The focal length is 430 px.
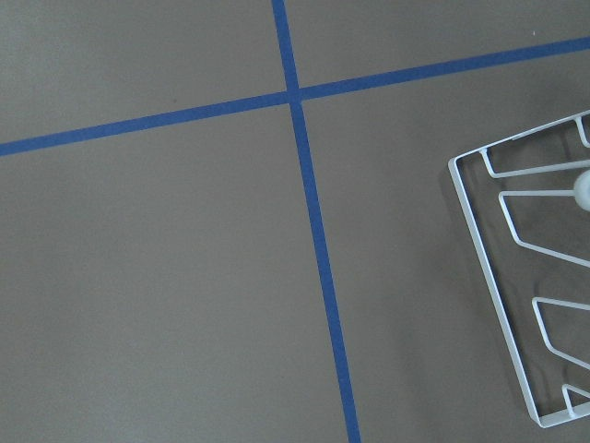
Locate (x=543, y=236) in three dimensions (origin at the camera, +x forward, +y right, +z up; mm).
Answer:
(349, 203, -11)

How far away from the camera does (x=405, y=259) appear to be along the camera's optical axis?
0.355 meters

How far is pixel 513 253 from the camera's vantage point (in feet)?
1.150

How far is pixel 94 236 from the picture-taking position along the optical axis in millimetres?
361

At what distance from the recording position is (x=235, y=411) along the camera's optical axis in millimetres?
361

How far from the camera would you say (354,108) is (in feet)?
1.155

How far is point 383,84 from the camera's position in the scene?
1.150ft

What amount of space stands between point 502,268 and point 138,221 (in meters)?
0.304

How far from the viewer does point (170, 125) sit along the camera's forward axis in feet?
1.170

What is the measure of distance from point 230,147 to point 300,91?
74 mm

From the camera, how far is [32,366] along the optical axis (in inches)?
14.36

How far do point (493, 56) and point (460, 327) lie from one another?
0.223 metres

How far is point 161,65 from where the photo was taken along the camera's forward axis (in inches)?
13.99

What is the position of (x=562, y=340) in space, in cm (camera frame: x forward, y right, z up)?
(35.2, 22.1, -9.6)

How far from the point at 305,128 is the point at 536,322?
24.9 centimetres

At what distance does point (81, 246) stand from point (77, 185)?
0.169 feet

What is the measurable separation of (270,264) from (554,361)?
248 mm

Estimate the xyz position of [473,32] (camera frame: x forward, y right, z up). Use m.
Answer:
(0.347, 0.145, 0.155)
